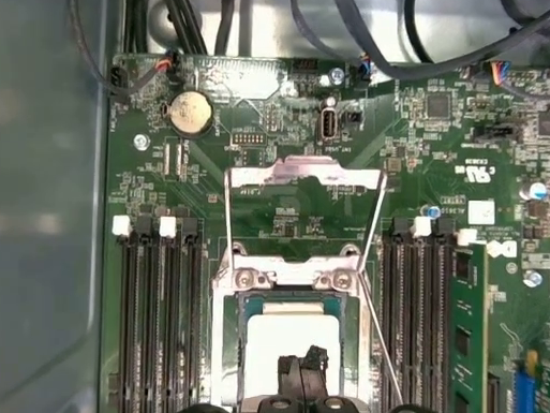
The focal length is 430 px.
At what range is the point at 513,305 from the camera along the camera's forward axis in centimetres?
21.3

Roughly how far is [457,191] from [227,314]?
12.9 centimetres

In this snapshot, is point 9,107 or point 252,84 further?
point 252,84

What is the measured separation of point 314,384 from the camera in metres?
0.13

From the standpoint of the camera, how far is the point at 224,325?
0.665ft

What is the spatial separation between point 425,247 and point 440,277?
0.02 meters

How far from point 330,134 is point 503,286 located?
116 mm

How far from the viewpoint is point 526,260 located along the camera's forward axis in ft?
0.70

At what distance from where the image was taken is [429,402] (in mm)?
206

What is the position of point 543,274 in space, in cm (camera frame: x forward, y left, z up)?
(21.4, -13.6, -3.4)

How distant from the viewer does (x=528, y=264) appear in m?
0.21

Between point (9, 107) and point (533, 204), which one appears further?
point (533, 204)

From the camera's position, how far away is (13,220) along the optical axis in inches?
5.20

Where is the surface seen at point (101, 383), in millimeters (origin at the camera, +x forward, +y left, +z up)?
(201, 82, -84)

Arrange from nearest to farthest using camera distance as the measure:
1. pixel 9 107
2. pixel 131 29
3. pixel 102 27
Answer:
pixel 9 107 → pixel 102 27 → pixel 131 29

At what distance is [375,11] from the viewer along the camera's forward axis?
8.93 inches

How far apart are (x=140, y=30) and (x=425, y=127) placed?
0.509 feet

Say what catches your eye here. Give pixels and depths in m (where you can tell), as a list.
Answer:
- load plate (301,176)
- cpu (290,337): 0.198 m
- motherboard (254,105): 0.208 m
